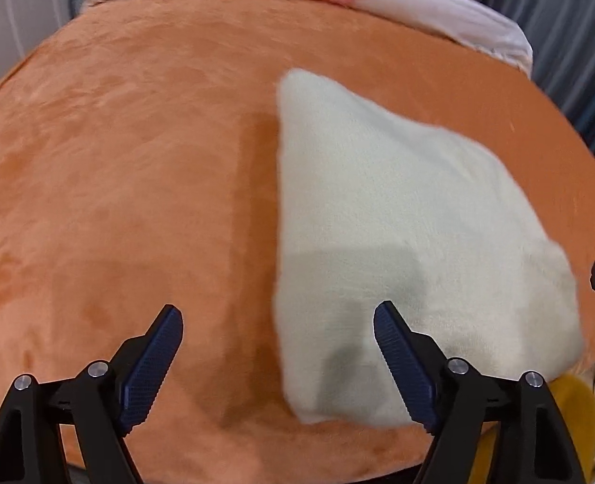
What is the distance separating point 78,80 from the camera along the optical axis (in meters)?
0.303

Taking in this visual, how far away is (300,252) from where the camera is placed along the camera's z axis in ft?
0.543

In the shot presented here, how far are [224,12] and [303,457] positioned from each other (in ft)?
2.509

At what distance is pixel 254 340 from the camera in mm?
176

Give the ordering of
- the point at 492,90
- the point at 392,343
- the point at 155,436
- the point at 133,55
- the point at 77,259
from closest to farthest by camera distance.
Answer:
1. the point at 392,343
2. the point at 155,436
3. the point at 77,259
4. the point at 133,55
5. the point at 492,90

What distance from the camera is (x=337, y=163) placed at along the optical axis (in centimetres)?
17.8

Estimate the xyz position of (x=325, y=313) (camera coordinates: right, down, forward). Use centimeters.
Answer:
(1.5, 3.6, 14.6)

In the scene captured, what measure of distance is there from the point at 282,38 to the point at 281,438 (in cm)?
55.0

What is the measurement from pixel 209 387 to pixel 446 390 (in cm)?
13.7

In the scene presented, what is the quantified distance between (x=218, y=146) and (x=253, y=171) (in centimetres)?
4.7

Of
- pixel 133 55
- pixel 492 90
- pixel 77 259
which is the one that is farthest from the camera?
pixel 492 90

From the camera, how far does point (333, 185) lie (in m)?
0.173

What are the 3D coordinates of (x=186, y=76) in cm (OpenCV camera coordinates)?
(-14.5, -21.9, 32.3)

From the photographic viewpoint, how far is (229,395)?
6.15 inches

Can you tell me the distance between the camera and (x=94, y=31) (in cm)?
41.8

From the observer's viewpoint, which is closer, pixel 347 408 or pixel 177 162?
pixel 347 408

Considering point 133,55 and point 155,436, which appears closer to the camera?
point 155,436

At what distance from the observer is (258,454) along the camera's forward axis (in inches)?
5.54

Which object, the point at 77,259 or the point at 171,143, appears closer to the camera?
the point at 77,259

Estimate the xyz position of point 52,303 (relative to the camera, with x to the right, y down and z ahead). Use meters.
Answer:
(-0.178, 0.048, 0.156)

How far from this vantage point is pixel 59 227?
18.7cm

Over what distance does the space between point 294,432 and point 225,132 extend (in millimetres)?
265

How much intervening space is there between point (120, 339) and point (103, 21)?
787mm
